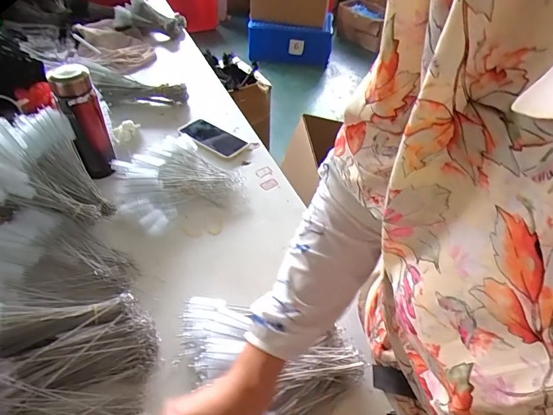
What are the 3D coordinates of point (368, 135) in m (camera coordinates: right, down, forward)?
(0.067, -0.052, 0.283)

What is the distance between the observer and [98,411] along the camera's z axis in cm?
46.5

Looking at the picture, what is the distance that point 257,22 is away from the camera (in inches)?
101.79

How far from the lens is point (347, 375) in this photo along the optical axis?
1.627 ft

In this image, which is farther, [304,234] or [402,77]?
[304,234]

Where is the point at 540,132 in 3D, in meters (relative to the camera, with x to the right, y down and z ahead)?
(0.109, -0.031, 0.161)

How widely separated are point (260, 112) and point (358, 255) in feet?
4.61

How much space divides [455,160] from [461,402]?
0.425 feet

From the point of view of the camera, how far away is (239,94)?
154.1 centimetres

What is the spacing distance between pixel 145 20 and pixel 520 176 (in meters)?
1.37

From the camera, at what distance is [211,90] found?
1.03m

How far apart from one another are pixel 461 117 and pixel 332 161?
0.19m

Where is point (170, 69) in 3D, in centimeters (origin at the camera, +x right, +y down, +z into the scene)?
(-29.6, -38.3, 108.8)

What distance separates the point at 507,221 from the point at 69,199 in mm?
637

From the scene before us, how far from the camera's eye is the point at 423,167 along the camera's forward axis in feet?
0.68

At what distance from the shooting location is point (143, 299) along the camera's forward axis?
0.58 m

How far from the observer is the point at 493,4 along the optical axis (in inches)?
6.40

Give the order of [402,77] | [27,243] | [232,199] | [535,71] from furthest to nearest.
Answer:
[232,199], [27,243], [402,77], [535,71]

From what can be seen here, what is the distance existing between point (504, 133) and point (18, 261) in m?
0.65

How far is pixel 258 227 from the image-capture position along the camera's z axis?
72.9 cm

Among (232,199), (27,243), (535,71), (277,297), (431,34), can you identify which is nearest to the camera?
(535,71)

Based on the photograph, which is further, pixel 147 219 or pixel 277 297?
pixel 147 219
